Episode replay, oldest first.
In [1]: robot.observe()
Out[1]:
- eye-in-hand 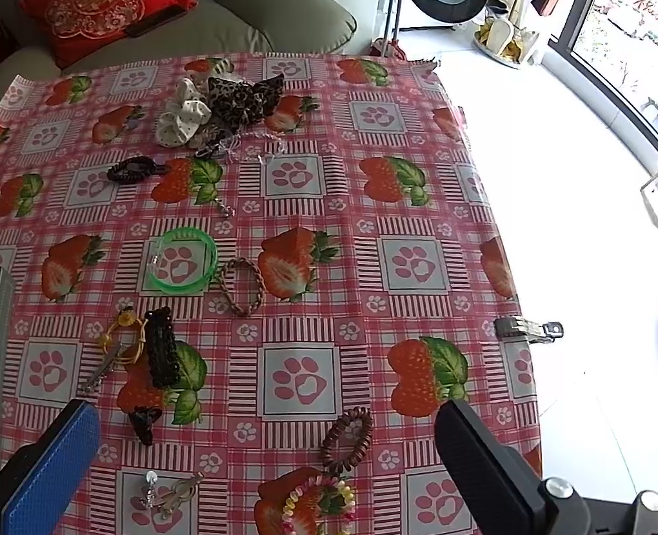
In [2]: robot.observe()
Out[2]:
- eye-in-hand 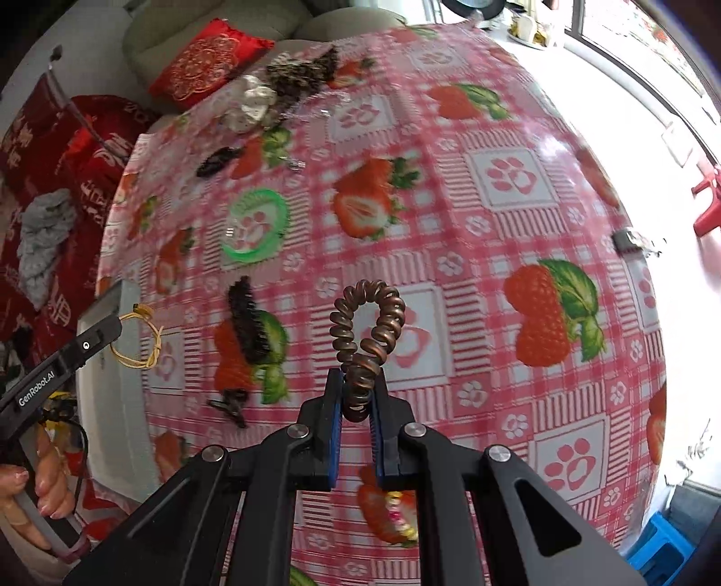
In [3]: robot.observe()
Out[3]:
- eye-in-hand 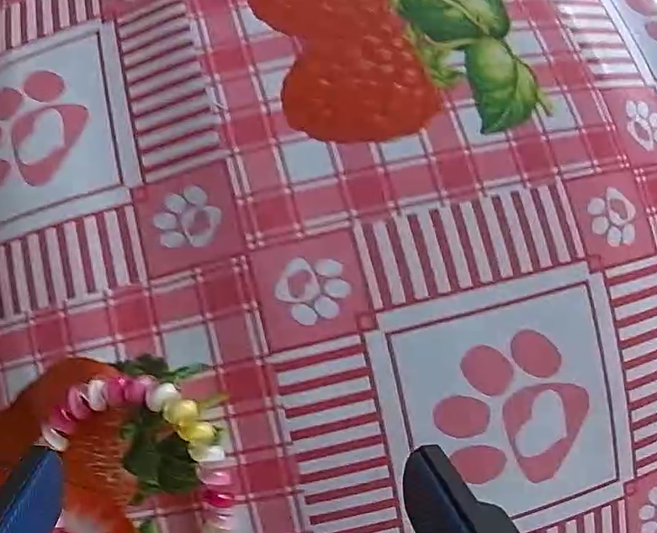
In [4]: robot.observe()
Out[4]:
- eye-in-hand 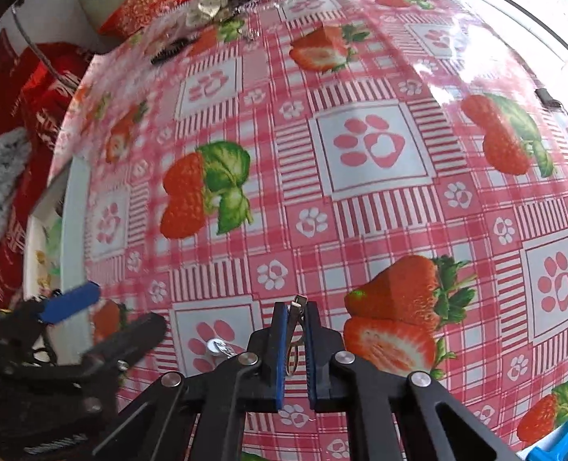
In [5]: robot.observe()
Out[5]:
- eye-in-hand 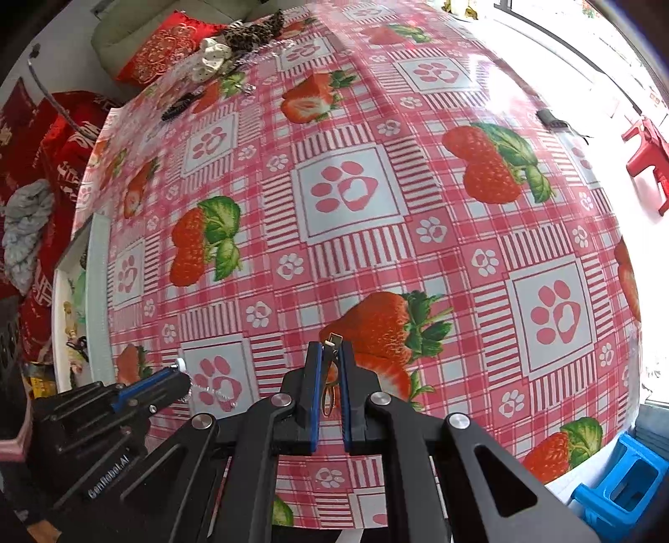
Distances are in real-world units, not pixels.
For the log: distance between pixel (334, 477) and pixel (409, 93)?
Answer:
~31.6 centimetres
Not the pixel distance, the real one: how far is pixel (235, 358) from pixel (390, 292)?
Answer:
~11.8 centimetres
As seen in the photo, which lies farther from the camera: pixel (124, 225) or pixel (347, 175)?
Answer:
pixel (124, 225)
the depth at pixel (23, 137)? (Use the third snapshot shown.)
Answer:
~14.7 centimetres
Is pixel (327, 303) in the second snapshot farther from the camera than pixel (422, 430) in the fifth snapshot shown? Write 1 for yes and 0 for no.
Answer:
1
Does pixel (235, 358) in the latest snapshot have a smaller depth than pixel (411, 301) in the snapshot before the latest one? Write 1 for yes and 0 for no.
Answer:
0
